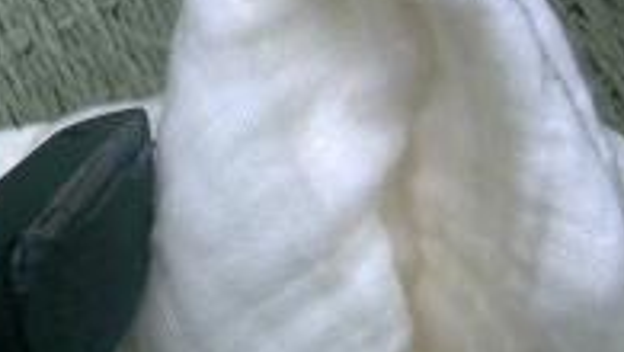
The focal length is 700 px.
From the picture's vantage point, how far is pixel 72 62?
16.1 centimetres

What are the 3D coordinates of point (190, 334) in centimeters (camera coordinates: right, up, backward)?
(-1.6, -2.1, -9.5)

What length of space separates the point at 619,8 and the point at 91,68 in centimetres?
12.2

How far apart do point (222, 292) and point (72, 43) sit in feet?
0.300

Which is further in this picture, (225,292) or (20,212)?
(225,292)

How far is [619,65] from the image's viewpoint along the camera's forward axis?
0.152 metres

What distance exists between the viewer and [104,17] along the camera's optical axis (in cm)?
16.3

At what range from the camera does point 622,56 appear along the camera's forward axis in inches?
6.01

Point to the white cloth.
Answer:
(401, 254)

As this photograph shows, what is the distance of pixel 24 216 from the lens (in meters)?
0.073

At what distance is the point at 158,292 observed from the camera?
0.314ft

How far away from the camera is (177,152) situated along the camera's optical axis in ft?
0.315

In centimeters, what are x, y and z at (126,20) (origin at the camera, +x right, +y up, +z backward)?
(-4.2, 3.6, -16.2)

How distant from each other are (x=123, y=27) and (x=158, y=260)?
0.273 feet

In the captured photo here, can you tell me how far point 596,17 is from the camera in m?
0.155
